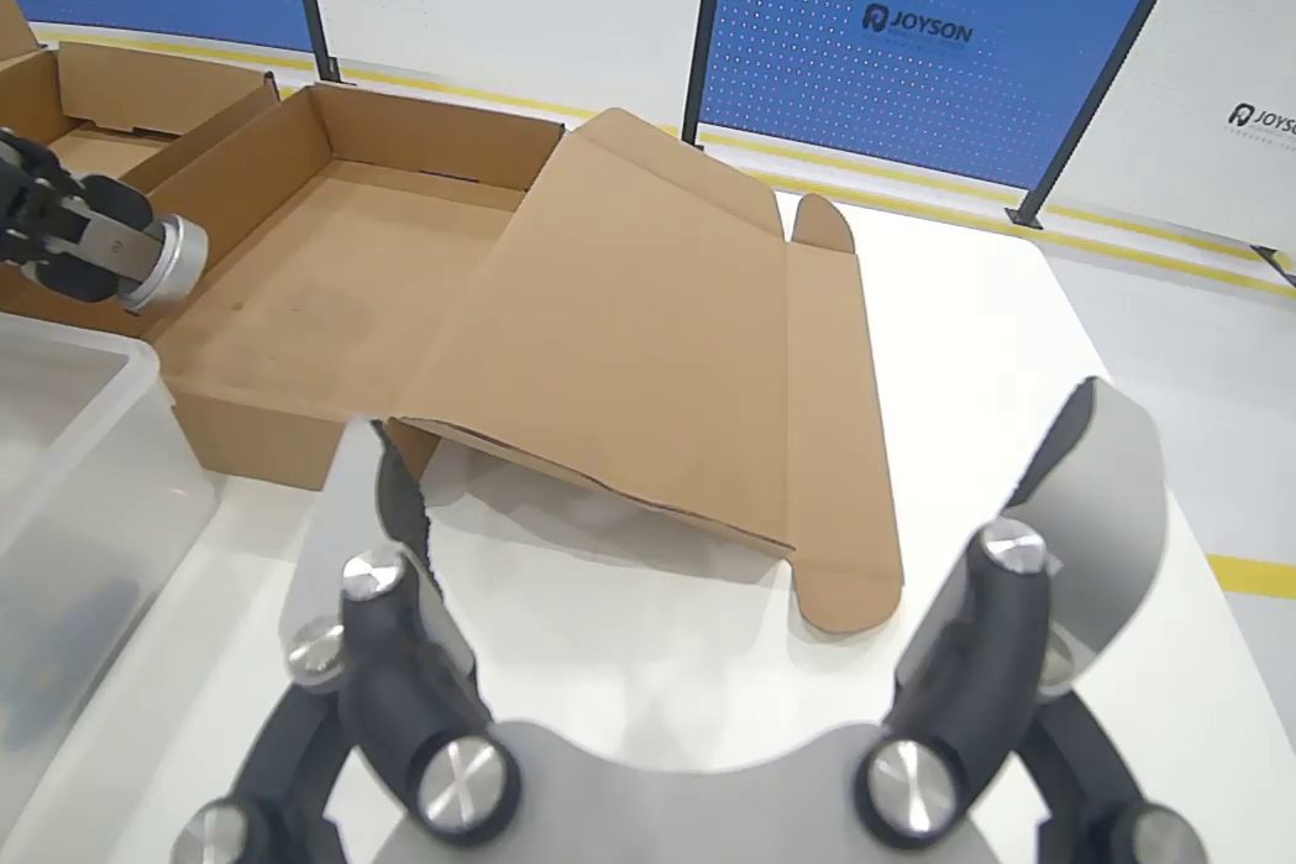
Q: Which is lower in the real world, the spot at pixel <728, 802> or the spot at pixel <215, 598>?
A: spot at pixel <215, 598>
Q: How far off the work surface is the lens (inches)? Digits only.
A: 11.0
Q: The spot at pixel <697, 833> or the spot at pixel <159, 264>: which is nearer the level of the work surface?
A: spot at pixel <159, 264>
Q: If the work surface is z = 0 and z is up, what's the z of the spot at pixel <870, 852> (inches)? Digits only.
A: 8.4
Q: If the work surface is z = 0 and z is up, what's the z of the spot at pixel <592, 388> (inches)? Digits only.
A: 1.8
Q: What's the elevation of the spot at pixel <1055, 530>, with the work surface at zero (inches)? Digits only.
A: 8.5
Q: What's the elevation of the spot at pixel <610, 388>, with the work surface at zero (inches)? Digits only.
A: 1.7
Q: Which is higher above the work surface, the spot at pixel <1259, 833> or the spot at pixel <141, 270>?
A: spot at pixel <141, 270>
